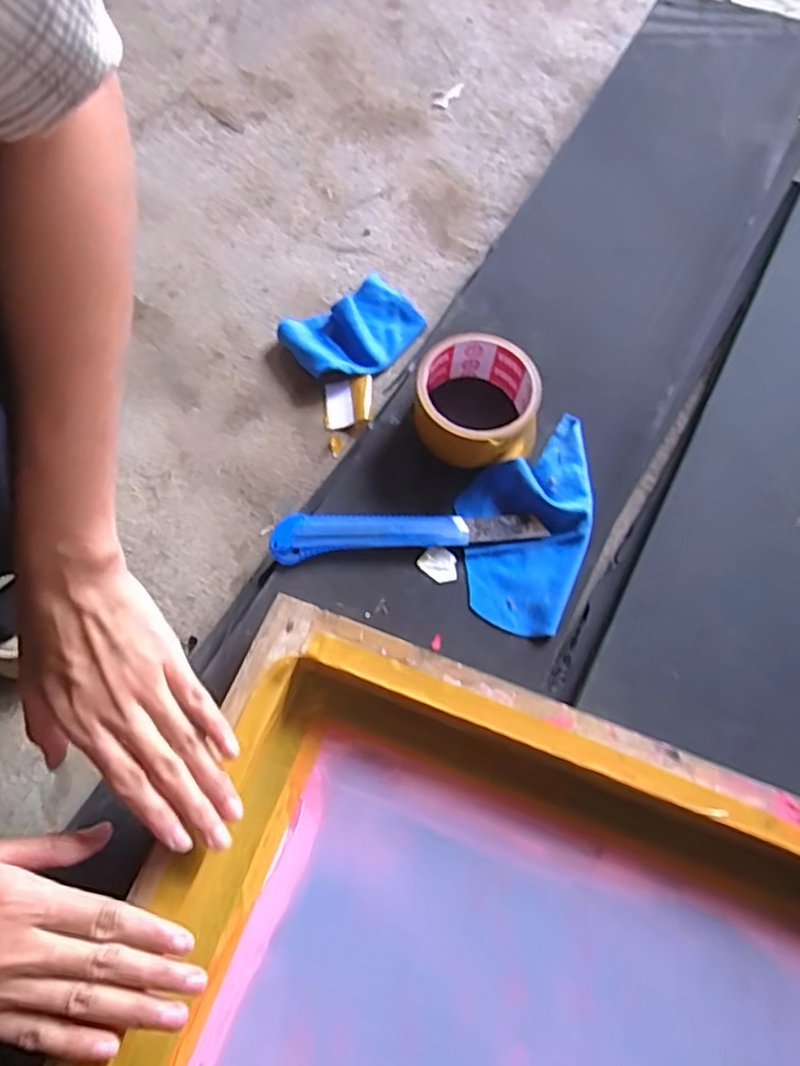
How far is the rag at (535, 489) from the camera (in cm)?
44.9
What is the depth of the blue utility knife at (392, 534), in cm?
44.4
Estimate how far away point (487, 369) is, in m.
0.438
